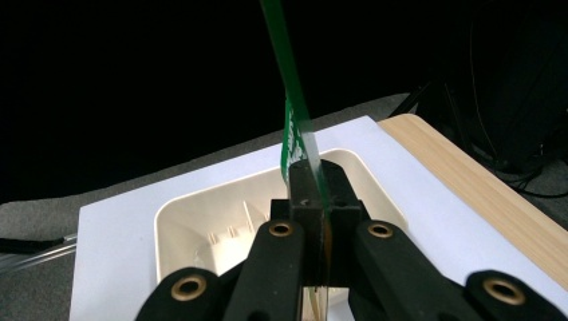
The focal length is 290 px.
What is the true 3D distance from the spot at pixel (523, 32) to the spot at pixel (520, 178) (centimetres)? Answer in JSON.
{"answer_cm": 63.2}
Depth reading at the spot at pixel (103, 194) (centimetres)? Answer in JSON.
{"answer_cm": 132.7}
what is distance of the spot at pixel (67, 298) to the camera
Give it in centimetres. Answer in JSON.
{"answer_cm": 102.7}
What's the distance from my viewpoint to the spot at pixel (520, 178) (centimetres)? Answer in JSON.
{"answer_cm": 129.4}
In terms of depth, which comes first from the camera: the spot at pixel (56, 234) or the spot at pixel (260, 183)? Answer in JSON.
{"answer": "spot at pixel (260, 183)"}
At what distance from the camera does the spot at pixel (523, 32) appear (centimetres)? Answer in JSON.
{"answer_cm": 103.7}
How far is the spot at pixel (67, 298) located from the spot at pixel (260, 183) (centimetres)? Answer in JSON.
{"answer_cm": 110.9}
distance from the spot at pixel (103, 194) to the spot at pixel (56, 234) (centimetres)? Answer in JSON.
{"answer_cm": 23.3}
